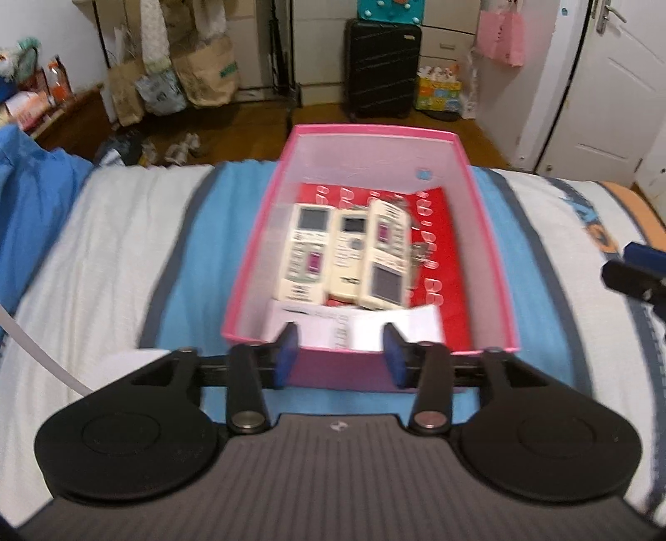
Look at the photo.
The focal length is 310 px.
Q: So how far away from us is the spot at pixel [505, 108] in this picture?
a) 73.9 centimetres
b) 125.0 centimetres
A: b) 125.0 centimetres
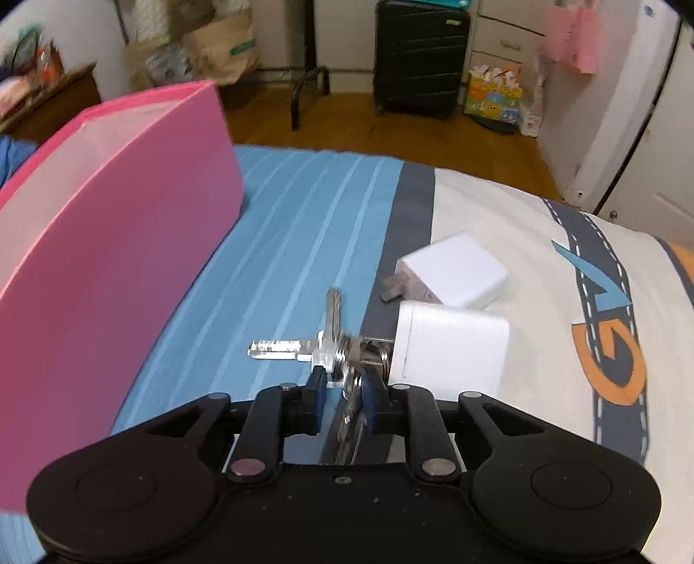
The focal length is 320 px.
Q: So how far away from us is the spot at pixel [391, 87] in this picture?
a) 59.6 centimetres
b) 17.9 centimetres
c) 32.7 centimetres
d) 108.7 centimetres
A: d) 108.7 centimetres
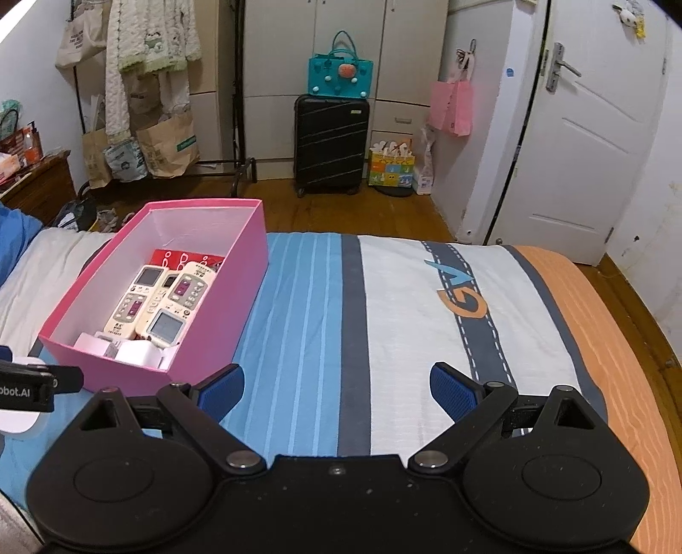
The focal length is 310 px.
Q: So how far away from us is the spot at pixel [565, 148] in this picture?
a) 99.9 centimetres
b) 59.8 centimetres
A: a) 99.9 centimetres
